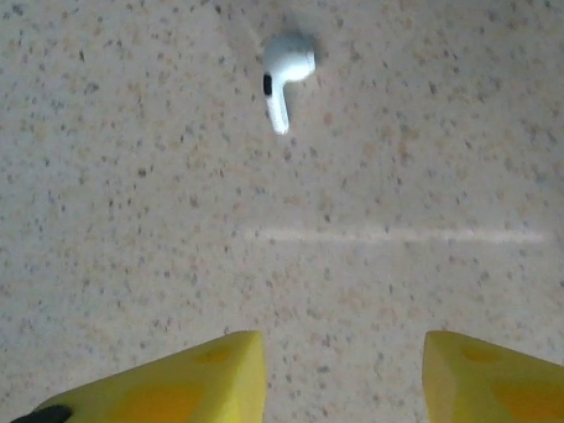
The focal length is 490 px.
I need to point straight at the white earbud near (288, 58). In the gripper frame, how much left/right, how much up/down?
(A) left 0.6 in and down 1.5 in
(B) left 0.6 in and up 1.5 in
(B) left 0.6 in and up 1.5 in

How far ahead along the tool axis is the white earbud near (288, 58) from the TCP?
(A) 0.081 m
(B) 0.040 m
(A) 0.081 m

